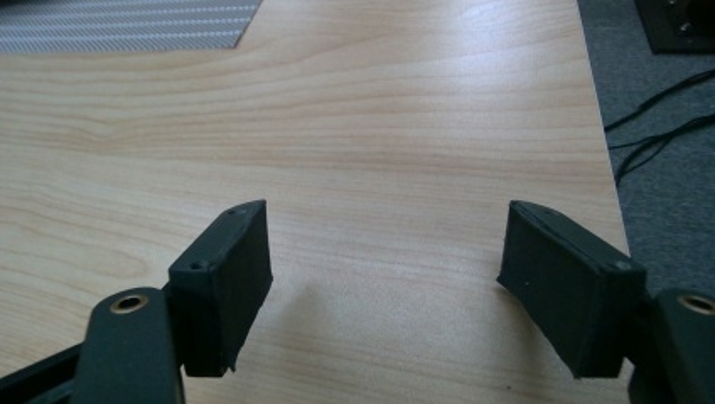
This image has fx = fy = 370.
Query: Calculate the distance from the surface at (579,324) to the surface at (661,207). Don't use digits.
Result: ninety-five centimetres
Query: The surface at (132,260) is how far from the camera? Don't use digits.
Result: thirteen centimetres
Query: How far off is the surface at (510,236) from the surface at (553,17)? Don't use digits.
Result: fourteen centimetres
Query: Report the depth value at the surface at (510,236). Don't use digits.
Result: nine centimetres
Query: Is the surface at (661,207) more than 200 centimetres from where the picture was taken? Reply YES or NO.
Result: NO
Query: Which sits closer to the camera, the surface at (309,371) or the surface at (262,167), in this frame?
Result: the surface at (309,371)
